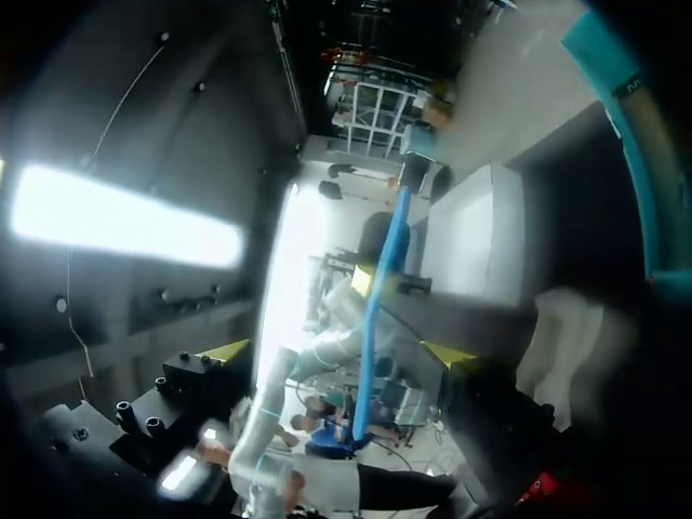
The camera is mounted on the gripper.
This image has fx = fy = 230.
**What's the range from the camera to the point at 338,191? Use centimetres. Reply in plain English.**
The distance between the lens and the point at 338,191 is 466.4 centimetres.

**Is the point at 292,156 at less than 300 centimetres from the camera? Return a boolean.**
false

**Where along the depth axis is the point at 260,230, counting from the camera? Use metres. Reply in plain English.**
Along the camera's viewing axis, the point at 260,230 is 4.748 metres out.

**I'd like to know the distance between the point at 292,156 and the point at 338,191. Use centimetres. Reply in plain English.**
A string stretched from the point at 292,156 to the point at 338,191 would measure 148.1 centimetres.

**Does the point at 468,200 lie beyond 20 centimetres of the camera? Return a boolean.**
true

